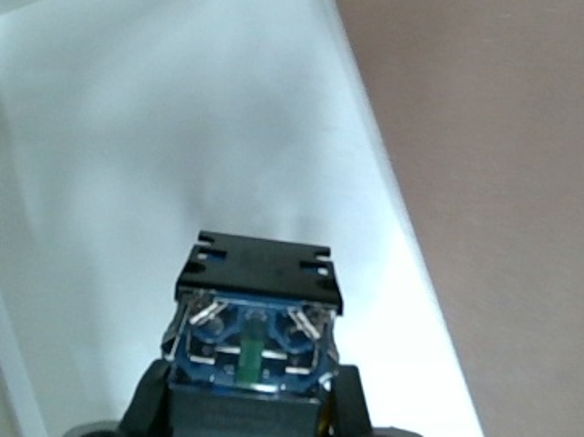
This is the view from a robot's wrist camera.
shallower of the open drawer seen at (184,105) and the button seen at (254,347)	the button
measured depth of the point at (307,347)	0.13 metres
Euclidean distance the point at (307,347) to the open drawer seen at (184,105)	0.15 metres
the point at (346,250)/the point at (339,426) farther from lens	the point at (346,250)
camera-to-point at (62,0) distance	0.25 metres
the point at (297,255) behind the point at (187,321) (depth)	0.03 metres
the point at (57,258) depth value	0.27 metres
